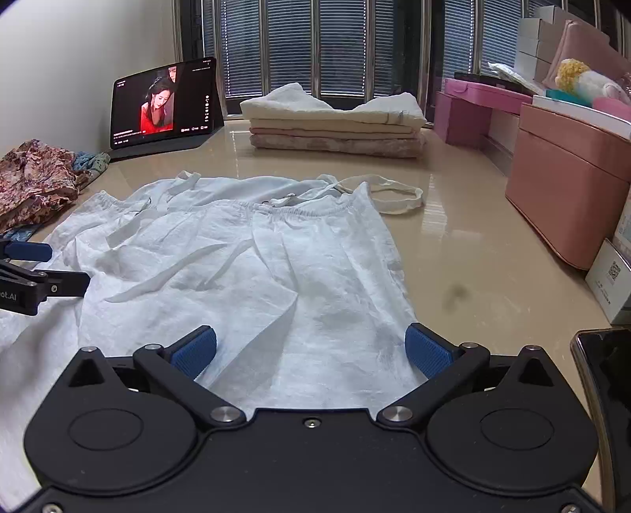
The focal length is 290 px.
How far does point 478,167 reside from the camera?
0.398 metres

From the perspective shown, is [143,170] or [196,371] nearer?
[196,371]

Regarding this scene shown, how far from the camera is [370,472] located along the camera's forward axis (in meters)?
0.040

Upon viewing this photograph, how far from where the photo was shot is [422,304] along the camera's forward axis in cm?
17.4

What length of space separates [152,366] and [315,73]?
28.53 inches

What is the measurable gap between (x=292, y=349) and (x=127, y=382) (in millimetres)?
86

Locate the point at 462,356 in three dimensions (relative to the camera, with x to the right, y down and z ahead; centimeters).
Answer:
(4.6, 3.0, 7.7)

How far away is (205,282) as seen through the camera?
0.585 ft

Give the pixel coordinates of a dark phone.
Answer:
(607,379)

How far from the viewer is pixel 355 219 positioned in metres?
0.223

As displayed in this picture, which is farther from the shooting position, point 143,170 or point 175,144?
point 175,144

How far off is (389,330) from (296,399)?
0.190 ft

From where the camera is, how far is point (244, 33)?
23.33 inches

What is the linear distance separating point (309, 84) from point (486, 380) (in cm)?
73.8

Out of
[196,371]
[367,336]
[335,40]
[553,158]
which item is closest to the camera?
[196,371]

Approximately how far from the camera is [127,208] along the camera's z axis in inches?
10.52

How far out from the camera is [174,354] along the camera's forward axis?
8.8cm

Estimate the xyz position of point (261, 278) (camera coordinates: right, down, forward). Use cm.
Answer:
(-3.0, 1.4, 17.6)
